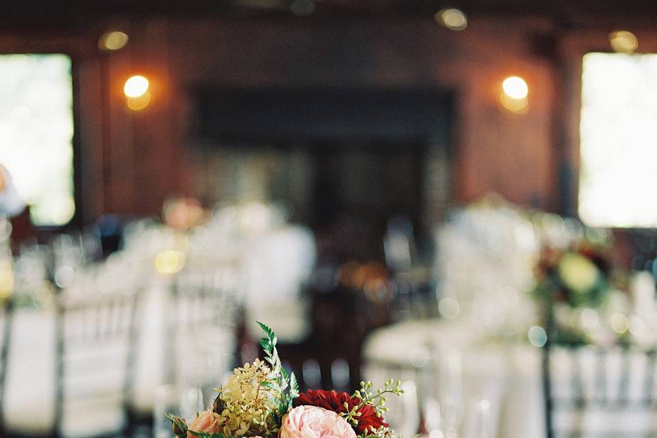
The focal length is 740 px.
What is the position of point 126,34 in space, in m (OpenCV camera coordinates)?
(-2.61, -2.39, 9.62)

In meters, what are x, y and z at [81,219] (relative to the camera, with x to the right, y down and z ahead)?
(-3.21, 0.00, 9.65)

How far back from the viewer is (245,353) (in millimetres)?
5613

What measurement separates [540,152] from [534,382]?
761 cm

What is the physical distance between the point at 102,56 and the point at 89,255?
316 centimetres

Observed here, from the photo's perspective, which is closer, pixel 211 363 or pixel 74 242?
pixel 211 363

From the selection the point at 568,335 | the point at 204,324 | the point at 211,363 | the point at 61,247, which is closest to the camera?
the point at 211,363

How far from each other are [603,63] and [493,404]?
801 centimetres

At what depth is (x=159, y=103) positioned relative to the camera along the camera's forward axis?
9820mm

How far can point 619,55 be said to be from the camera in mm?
9656

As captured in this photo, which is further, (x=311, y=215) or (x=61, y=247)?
(x=311, y=215)

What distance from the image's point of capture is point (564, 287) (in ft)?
9.50

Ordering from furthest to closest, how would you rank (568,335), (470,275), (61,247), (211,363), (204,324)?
(61,247) > (470,275) > (204,324) > (568,335) > (211,363)

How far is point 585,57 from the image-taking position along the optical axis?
970 cm

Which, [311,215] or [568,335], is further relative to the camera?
[311,215]

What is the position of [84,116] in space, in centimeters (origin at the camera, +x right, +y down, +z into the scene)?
(-317, -134, 967)

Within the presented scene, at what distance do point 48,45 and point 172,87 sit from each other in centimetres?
162

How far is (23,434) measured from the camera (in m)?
3.02

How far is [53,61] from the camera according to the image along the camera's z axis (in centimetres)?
965

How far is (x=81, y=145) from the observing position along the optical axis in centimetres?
962

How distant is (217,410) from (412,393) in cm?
100

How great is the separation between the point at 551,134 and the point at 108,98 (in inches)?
232

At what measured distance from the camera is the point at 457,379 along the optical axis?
8.65ft
